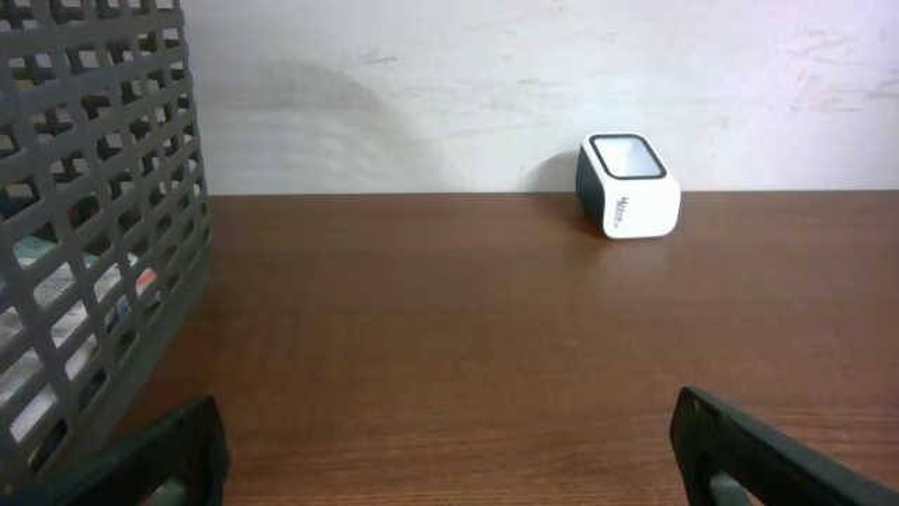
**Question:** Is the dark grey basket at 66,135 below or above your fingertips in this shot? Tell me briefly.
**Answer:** In the shot, the dark grey basket at 66,135 is above the fingertips.

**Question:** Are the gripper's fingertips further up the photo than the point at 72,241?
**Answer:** No.

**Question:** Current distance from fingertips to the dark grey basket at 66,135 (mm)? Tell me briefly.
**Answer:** The separation between the fingertips and the dark grey basket at 66,135 measures 253 millimeters.

